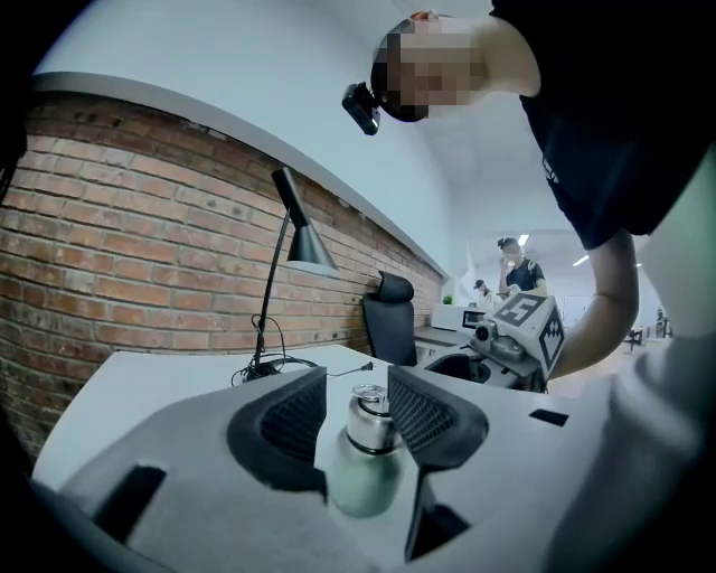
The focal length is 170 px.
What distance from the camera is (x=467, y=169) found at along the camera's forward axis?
7.149 ft

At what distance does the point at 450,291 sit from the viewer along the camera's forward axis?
7.910ft

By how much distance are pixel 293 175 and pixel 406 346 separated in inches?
43.36

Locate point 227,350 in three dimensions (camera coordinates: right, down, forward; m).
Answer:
(-0.418, 0.208, 0.436)

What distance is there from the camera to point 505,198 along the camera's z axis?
2.058m

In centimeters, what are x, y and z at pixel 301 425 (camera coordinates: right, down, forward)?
(-3.4, 8.3, 8.0)

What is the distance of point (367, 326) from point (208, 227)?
0.746 m

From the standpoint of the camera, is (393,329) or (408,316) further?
(408,316)

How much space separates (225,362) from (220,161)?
0.622m

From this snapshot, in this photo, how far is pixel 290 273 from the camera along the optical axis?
0.614 metres

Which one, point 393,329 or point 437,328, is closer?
point 393,329

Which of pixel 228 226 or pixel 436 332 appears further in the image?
pixel 436 332

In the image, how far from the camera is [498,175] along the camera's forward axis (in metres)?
2.005

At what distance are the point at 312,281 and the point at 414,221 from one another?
2.997ft

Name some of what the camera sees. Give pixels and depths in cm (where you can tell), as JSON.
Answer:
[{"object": "steel lid", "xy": [369, 406], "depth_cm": 12.2}, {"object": "cup", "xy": [363, 462]}]

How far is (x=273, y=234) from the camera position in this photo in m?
0.557

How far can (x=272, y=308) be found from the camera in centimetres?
55.9

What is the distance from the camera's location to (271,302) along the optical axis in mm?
557
